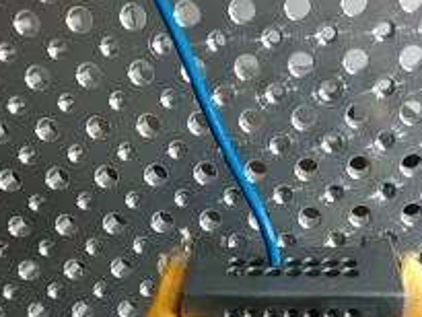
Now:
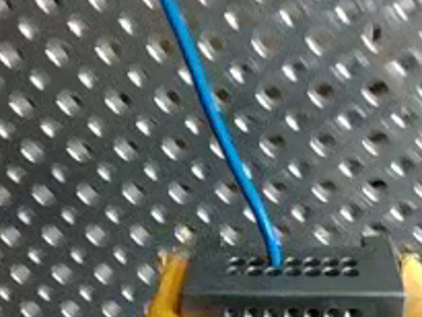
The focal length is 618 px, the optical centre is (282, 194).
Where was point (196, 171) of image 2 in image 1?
hidden
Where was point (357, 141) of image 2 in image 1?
hidden
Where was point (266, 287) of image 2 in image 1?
on the gripper
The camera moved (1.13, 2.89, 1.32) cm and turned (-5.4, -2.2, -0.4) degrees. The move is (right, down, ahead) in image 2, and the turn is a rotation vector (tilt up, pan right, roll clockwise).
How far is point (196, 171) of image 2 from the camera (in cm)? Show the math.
Match in image 1: hidden, so can't triangulate
Depth by eye ≈ 25.3 cm
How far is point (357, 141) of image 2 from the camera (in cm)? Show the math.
Match in image 1: hidden, so can't triangulate
Depth by eye ≈ 23.9 cm
